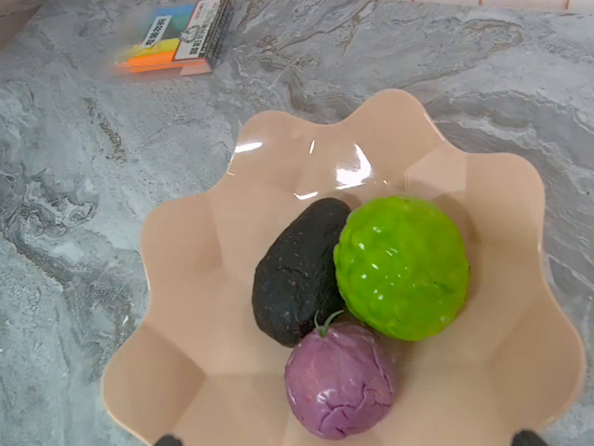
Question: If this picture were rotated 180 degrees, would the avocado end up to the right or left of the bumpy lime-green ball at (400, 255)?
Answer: right

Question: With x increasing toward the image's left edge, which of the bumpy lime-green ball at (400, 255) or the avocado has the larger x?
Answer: the avocado

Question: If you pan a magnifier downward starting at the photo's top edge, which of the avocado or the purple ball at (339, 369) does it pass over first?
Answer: the avocado

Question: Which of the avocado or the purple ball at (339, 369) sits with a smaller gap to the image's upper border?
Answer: the avocado

